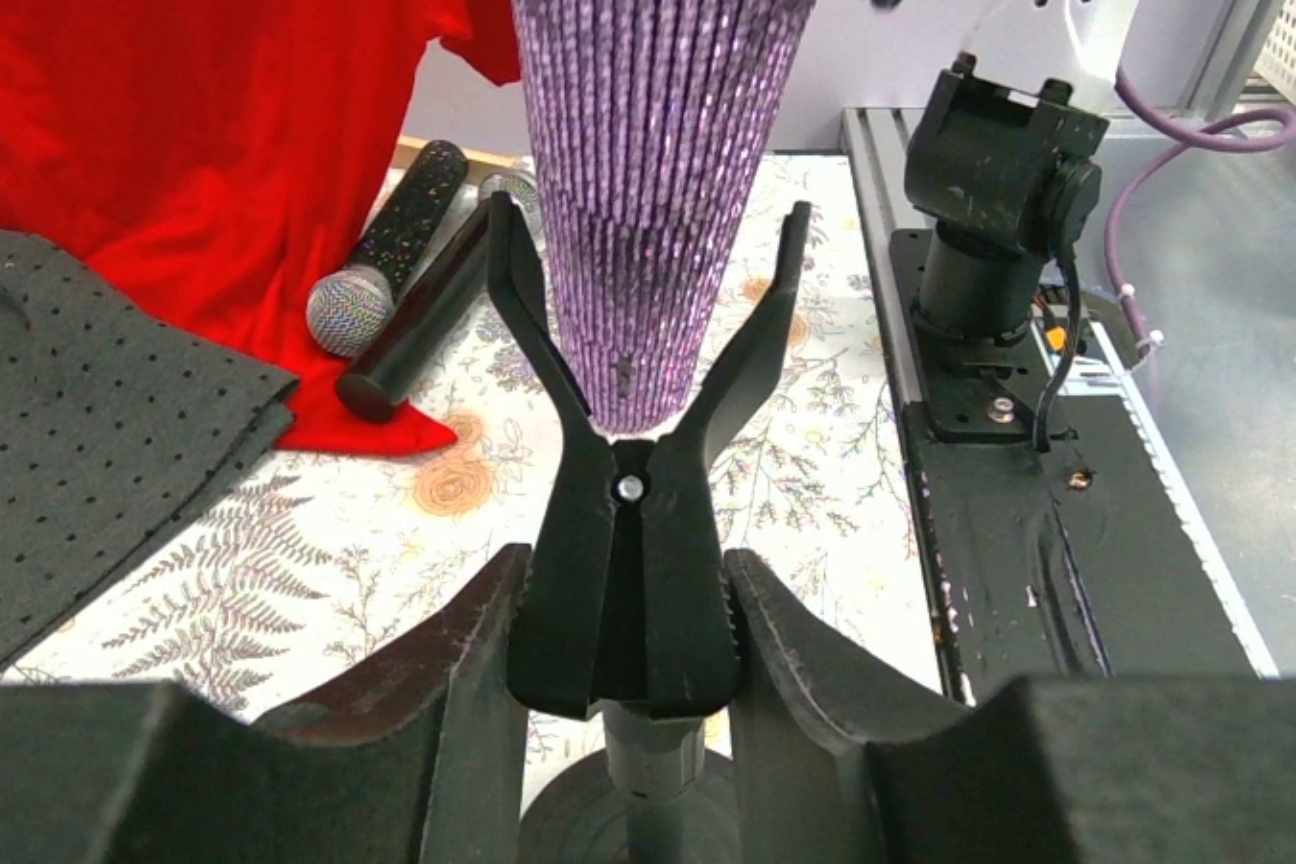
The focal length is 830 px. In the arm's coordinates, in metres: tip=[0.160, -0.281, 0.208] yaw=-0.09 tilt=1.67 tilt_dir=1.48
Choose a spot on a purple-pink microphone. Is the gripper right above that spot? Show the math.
Purple-pink microphone: pixel (657, 58)
Spot straight below the gripper: (635, 554)
Offset right in the image ≈ 0.009 m
Offset up in the image ≈ 0.017 m
Image right, in the arm's axes = (cos(yaw), sin(yaw)) = (cos(-0.09), sin(-0.09)) = (0.996, -0.090)
Image up, in the arm's axes = (-sin(yaw), cos(yaw)) = (0.090, 0.996)
Move = offset right * image right + offset up * image up = 0.009 * (0.996, -0.090) + 0.017 * (0.090, 0.996) = (0.010, 0.016) m
Target = tip + move = (0.160, -0.281) + (0.010, 0.016) = (0.170, -0.265) m
Length of the move = sqrt(0.010^2 + 0.016^2) = 0.019 m
Lined up (within 0.02 m)? 0.019 < 0.02, so yes
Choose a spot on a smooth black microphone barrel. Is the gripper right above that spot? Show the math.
Smooth black microphone barrel: pixel (381, 375)
Spot straight below the gripper: (635, 554)
Offset right in the image ≈ -0.153 m
Offset up in the image ≈ 0.253 m
Image right, in the arm's axes = (cos(yaw), sin(yaw)) = (cos(-0.09), sin(-0.09)) = (0.996, -0.090)
Image up, in the arm's axes = (-sin(yaw), cos(yaw)) = (0.090, 0.996)
Move = offset right * image right + offset up * image up = -0.153 * (0.996, -0.090) + 0.253 * (0.090, 0.996) = (-0.130, 0.266) m
Target = tip + move = (0.160, -0.281) + (-0.130, 0.266) = (0.030, -0.015) m
Length of the move = sqrt((-0.130)^2 + 0.266^2) = 0.296 m
Lined up (within 0.02 m)? 0.296 >= 0.02, so no
